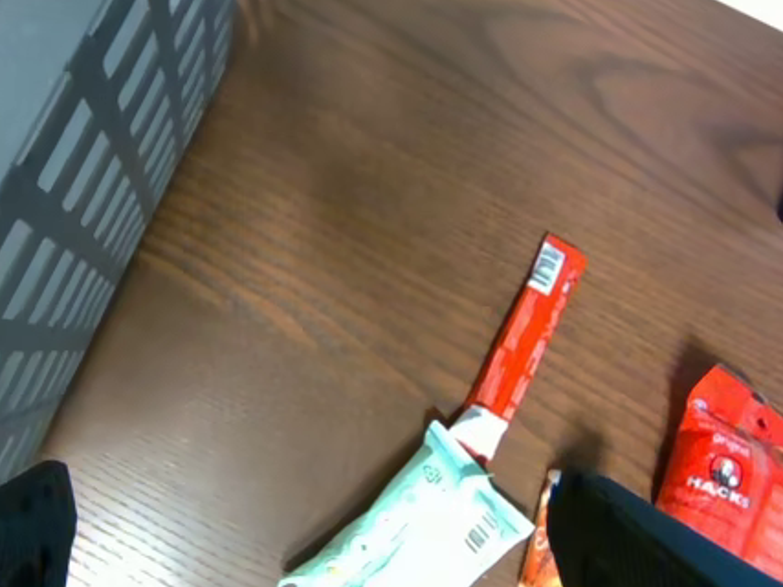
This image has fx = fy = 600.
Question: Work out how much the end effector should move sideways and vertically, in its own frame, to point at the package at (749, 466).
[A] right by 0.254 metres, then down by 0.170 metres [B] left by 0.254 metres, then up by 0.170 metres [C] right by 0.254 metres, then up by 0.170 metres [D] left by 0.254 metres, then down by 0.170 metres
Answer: A

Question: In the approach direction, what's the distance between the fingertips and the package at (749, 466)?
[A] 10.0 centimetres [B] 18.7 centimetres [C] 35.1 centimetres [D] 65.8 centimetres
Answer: B

